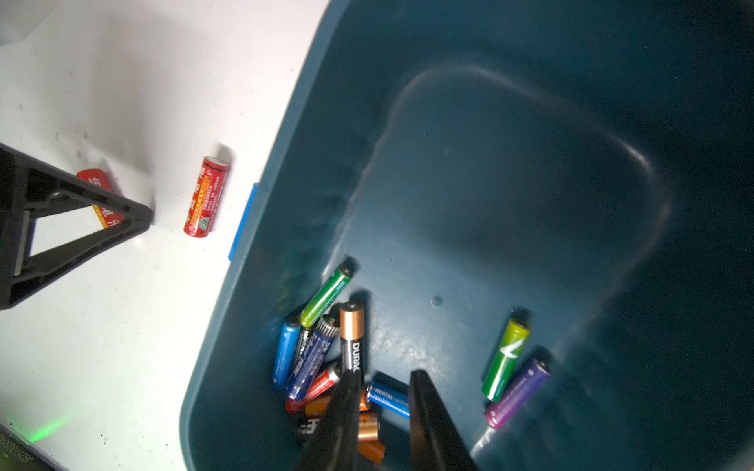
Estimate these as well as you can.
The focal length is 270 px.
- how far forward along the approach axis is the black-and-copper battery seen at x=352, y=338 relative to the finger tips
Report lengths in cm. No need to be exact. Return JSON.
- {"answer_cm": 5}
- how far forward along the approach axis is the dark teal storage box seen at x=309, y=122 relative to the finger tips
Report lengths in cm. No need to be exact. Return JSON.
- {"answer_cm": 4}
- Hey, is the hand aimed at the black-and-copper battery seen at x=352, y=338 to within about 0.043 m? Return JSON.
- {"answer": true}
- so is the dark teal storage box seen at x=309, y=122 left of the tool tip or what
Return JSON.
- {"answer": true}
